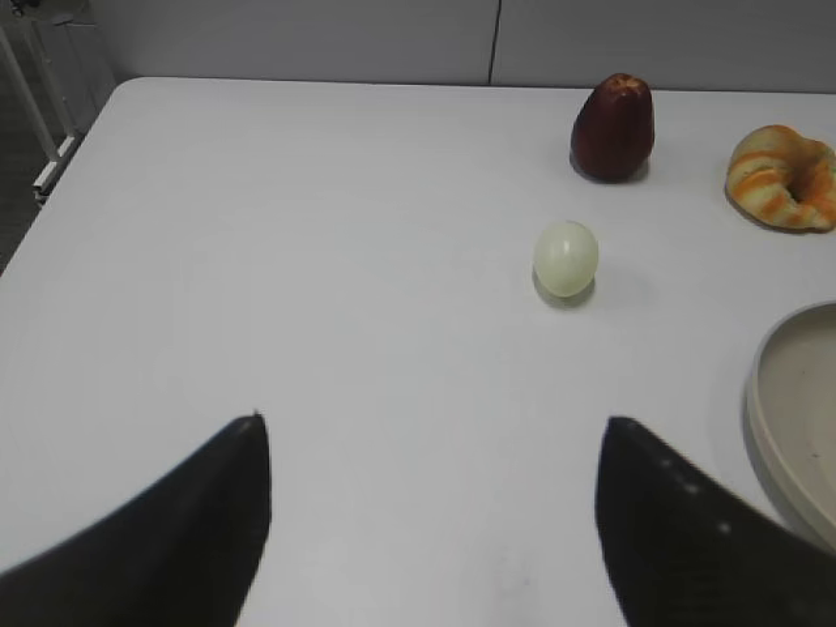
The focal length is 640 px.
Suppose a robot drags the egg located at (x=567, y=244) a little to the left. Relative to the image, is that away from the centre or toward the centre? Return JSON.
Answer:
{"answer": "toward the centre"}
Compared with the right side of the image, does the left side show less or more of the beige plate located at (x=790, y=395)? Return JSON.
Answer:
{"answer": "less"}
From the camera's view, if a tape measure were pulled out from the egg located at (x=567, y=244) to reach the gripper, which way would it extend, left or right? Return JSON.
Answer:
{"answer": "left"}
